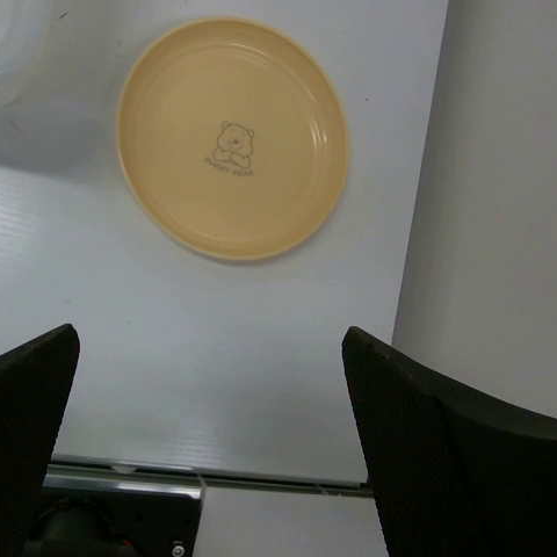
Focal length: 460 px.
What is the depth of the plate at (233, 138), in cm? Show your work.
True size ~ 20.1 cm
Edges: (117, 139), (347, 139)
Size in the image = 347 - 117 = 230 px
Depth = focal length * true size / size in the image = 460 * 20.1 / 230 = 40.2 cm
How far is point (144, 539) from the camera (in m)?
0.366
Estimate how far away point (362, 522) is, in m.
0.422
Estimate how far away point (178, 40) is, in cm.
36.9
